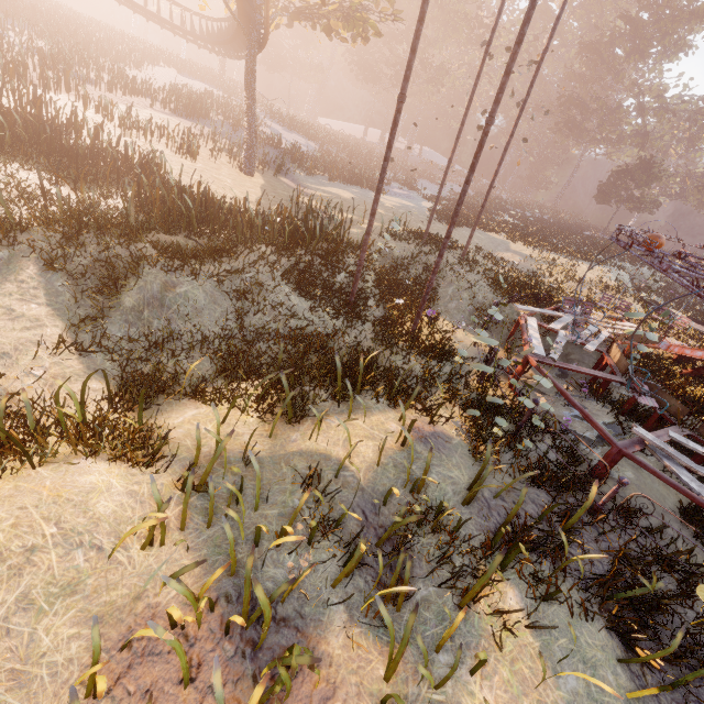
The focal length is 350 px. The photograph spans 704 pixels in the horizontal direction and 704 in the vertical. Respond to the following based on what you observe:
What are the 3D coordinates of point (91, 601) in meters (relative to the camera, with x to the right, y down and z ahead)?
(-2.66, 2.55, 3.60)

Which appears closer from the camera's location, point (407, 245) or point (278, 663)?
point (278, 663)

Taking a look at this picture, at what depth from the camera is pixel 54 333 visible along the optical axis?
686cm

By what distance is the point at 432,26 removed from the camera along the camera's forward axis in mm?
51656

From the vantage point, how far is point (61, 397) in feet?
20.3

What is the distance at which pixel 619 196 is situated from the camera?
4091 cm

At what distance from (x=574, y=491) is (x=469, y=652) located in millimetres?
3933

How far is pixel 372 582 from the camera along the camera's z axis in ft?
15.4

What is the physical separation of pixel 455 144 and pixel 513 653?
16.6 metres

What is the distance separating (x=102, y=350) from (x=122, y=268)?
6.85 feet

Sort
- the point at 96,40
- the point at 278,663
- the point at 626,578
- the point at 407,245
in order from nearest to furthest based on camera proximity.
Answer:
the point at 278,663 < the point at 626,578 < the point at 407,245 < the point at 96,40

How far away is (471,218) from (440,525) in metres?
26.6

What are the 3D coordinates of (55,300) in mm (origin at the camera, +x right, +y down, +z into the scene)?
(-6201, -1070, 7363)

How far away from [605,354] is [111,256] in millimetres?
13557

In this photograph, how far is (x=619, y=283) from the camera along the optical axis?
20.8 metres

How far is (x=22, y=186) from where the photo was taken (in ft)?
34.1

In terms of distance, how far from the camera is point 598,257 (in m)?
25.3

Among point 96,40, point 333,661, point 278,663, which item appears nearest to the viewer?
point 278,663

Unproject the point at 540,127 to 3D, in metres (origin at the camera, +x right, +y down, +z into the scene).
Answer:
(36.24, -43.22, 67.62)

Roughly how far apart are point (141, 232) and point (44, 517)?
22.8 ft

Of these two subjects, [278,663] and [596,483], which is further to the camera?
[596,483]

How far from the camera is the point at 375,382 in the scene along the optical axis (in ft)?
27.0

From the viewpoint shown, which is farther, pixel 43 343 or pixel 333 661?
pixel 43 343
